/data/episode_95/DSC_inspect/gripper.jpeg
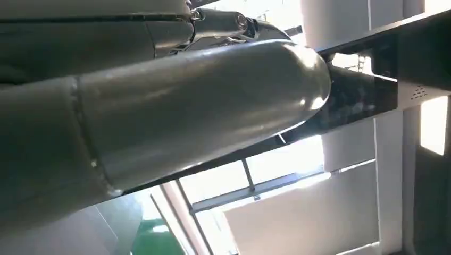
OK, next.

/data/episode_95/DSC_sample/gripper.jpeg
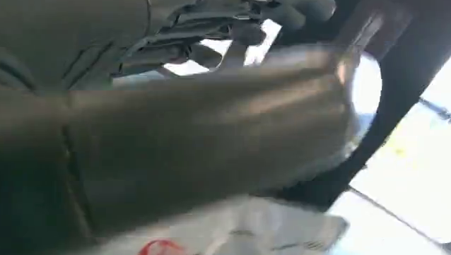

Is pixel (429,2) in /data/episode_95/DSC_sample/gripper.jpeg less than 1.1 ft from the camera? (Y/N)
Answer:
Y
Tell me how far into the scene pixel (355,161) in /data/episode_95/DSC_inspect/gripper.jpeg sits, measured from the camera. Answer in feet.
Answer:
7 ft
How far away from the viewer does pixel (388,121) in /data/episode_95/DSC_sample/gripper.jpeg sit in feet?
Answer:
1 ft
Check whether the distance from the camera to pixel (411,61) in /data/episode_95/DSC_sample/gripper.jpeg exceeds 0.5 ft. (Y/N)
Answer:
Y
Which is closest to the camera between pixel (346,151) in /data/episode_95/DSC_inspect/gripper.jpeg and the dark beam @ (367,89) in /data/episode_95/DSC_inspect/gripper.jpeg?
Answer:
the dark beam @ (367,89) in /data/episode_95/DSC_inspect/gripper.jpeg
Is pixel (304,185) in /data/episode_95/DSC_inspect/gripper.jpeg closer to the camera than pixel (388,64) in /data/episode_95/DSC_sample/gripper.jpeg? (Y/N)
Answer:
N
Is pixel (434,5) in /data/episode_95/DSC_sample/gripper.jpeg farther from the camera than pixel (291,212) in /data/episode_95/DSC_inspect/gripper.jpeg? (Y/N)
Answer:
N
